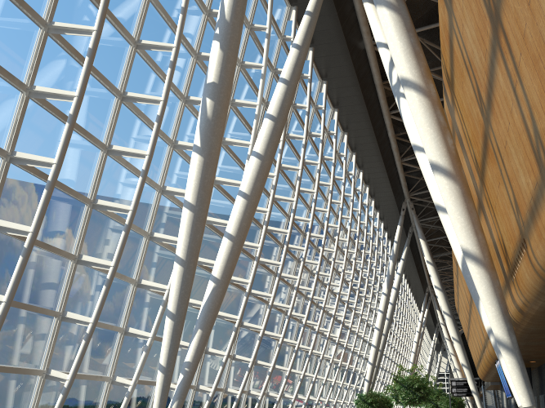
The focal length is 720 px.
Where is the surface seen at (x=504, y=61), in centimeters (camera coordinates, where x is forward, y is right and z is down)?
(781, 245, -150)

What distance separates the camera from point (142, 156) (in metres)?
13.9

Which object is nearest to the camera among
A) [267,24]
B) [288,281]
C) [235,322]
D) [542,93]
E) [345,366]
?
[542,93]

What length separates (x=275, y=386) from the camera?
29730 millimetres

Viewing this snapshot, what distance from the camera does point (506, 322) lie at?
43.0ft

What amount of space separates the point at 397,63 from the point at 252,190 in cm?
520

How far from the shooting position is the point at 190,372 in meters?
15.9

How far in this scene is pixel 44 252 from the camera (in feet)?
42.0

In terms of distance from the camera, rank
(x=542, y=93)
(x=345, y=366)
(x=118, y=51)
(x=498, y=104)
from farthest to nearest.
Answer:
1. (x=345, y=366)
2. (x=118, y=51)
3. (x=498, y=104)
4. (x=542, y=93)

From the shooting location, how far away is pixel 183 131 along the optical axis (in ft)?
57.4

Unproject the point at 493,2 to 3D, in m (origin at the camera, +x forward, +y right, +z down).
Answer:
(7.49, 2.22, -2.02)

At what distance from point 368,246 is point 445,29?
35.3 m

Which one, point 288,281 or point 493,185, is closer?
point 493,185

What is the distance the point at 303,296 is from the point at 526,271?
2107 centimetres

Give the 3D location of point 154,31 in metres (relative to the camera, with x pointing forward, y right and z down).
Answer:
(15.46, -2.47, -3.61)

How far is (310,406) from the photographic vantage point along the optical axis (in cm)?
3714

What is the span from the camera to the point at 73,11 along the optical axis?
12640 millimetres

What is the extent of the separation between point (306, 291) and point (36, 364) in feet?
64.6

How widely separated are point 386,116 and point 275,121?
51.3 feet

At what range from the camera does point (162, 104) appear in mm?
14081

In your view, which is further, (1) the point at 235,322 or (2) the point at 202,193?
(1) the point at 235,322

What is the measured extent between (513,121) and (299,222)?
20.8 metres

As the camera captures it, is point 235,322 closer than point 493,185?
No
